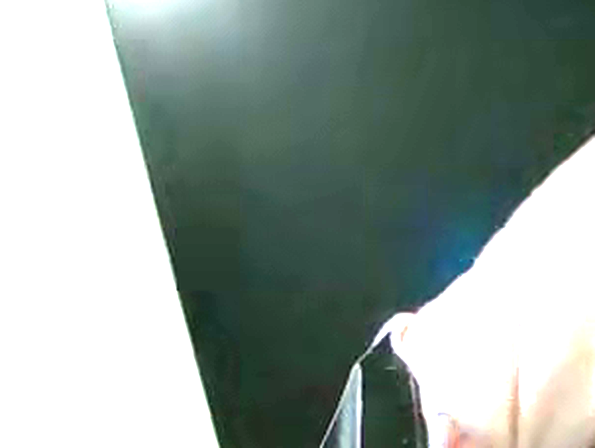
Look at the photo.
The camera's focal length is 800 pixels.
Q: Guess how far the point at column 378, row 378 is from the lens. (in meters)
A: approximately 0.08 m
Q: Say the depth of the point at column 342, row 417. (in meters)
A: approximately 0.08 m
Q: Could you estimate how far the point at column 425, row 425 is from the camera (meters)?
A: approximately 0.07 m
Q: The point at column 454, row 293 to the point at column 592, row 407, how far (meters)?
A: approximately 0.02 m
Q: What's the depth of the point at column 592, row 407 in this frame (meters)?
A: approximately 0.07 m
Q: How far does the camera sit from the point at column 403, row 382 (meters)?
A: approximately 0.08 m
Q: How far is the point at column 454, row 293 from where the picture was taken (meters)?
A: approximately 0.08 m
